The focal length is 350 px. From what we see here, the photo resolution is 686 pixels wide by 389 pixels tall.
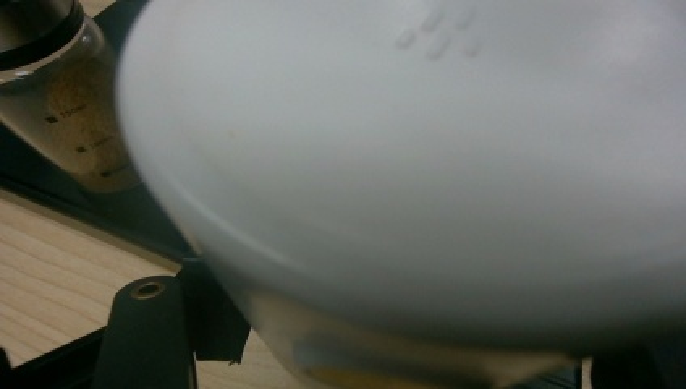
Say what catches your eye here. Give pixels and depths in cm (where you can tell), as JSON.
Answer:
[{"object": "white container", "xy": [419, 162]}, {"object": "jar", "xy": [63, 104], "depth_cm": 15.5}]

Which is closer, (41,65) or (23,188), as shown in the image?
(41,65)

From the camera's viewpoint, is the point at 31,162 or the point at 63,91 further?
the point at 31,162

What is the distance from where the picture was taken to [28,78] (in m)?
0.14

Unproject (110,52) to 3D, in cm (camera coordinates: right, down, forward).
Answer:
(-11.4, -7.0, 17.2)

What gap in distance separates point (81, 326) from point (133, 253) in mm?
38

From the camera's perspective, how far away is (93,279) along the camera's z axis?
0.17 m

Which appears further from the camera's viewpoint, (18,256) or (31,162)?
(31,162)

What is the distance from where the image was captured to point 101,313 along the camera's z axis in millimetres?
159

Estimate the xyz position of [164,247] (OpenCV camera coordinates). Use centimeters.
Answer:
(-9.0, 2.7, 17.7)

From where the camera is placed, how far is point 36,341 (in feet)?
0.50

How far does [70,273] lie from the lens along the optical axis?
16.9 cm

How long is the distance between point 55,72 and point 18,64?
0.01 m

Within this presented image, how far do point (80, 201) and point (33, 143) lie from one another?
1.68 inches

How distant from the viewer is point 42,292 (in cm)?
16.4

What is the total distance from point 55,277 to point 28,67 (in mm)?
96

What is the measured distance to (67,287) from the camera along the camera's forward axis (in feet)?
0.54

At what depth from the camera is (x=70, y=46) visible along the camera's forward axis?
149 millimetres
